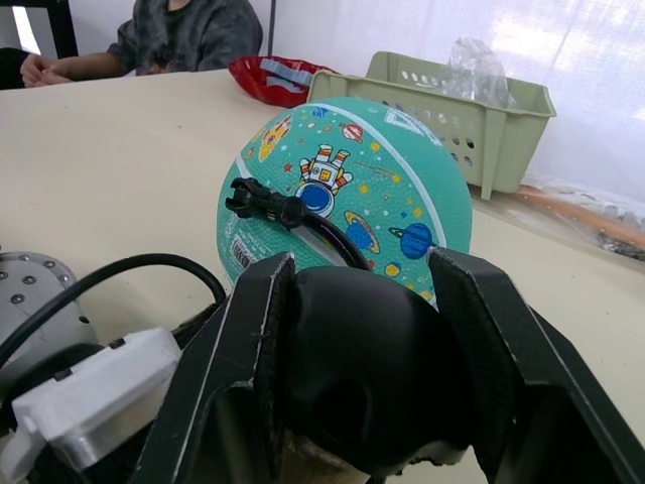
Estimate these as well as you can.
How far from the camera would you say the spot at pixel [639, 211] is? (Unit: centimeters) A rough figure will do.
50 centimeters.

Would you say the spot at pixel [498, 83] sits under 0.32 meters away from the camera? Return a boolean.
False

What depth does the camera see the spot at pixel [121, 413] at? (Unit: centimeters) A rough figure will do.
13 centimeters.

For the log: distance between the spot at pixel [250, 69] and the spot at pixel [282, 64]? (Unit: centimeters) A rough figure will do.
6 centimeters.

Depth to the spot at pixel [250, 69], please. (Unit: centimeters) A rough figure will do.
75 centimeters.

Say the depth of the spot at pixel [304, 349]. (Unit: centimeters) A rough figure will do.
7 centimeters.

